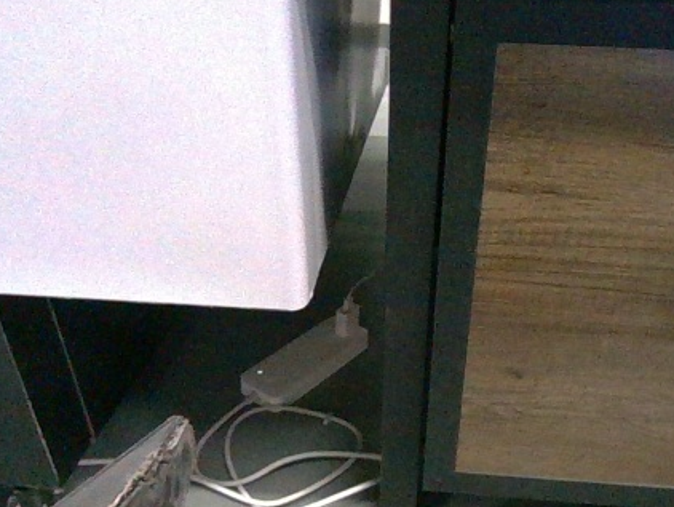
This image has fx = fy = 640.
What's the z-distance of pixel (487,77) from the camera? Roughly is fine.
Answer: About 44 cm.
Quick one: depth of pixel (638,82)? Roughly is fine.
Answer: About 42 cm.
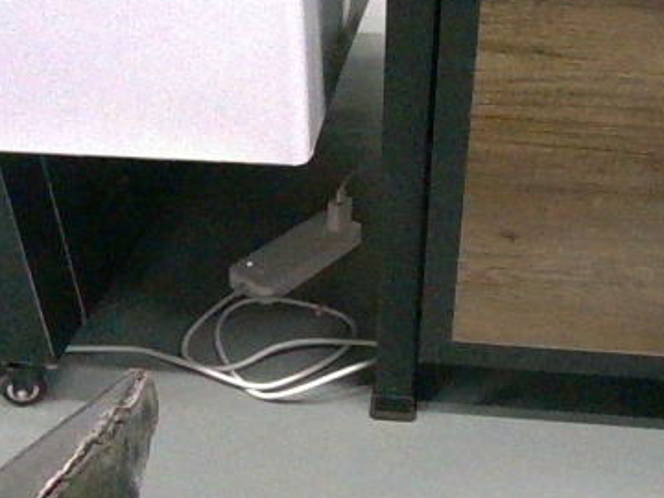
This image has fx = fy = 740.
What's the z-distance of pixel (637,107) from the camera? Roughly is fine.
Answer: About 59 cm.
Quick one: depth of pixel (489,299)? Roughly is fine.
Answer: About 71 cm.
